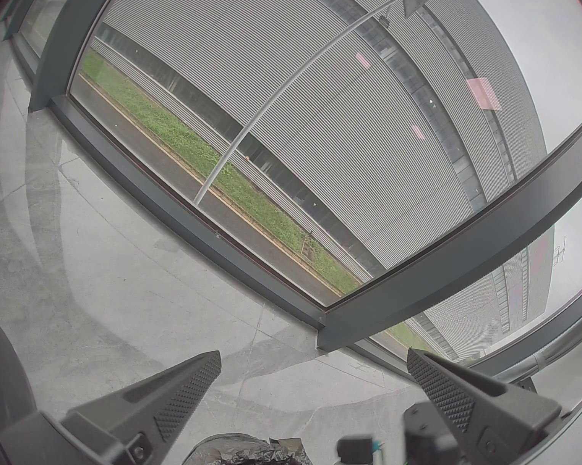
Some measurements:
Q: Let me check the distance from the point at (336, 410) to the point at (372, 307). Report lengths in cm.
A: 37.4 cm
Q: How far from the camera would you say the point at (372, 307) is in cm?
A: 56.6 cm
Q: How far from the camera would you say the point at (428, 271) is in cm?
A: 49.5 cm
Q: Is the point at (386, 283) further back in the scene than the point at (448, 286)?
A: Yes
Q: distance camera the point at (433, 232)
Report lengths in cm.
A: 58.1 cm
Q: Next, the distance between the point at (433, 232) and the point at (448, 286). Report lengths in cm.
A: 22.7 cm
